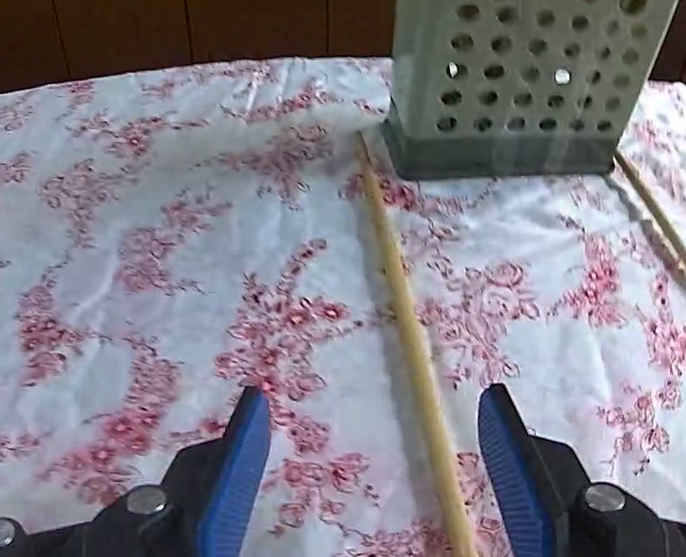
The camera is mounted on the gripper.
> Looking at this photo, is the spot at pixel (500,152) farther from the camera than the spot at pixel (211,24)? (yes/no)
no
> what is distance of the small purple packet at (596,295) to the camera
This photo doesn't show any small purple packet.
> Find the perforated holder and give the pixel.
(529,46)
